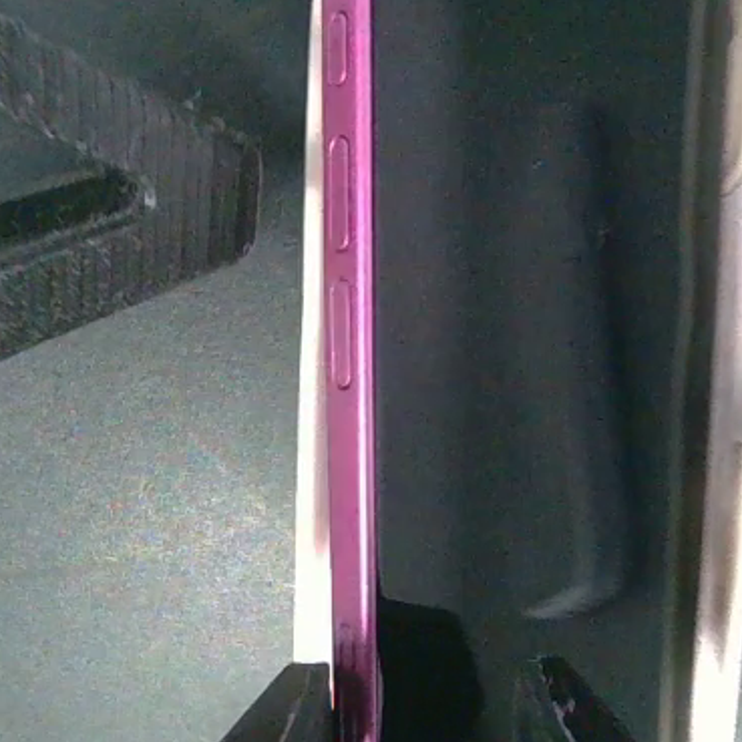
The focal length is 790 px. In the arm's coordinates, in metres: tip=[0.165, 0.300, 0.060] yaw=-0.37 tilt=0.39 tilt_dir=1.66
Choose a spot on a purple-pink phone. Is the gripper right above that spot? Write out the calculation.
Purple-pink phone: pixel (356, 525)
Where the gripper would land: (476, 576)
Error right in the picture ~ -0.011 m
Error up in the picture ~ 0.019 m
Picture right, in the arm's axes = (cos(yaw), sin(yaw)) = (cos(-0.37), sin(-0.37)) = (0.932, -0.362)
Picture up, in the arm's axes = (-sin(yaw), cos(yaw)) = (0.362, 0.932)
Move = error right * picture right + error up * picture up = -0.011 * (0.932, -0.362) + 0.019 * (0.362, 0.932) = (-0.003, 0.022) m
Target = tip + move = (0.165, 0.300) + (-0.003, 0.022) = (0.162, 0.322) m
Distance to move = sqrt((-0.003)**2 + 0.022**2) = 0.022 m
Lined up (within 0.02 m)? 0.022 >= 0.02, so no
